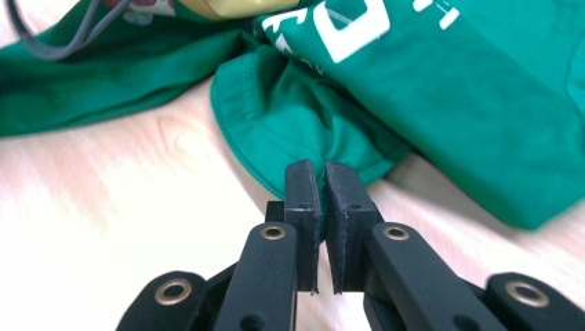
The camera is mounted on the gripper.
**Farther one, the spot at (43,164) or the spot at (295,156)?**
The spot at (43,164)

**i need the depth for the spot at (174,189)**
5.9 in

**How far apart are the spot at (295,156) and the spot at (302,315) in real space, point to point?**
2.5 in

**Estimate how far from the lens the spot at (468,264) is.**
4.9 in

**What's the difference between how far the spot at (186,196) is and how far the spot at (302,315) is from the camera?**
1.2 in

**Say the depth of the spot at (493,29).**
7.7 in

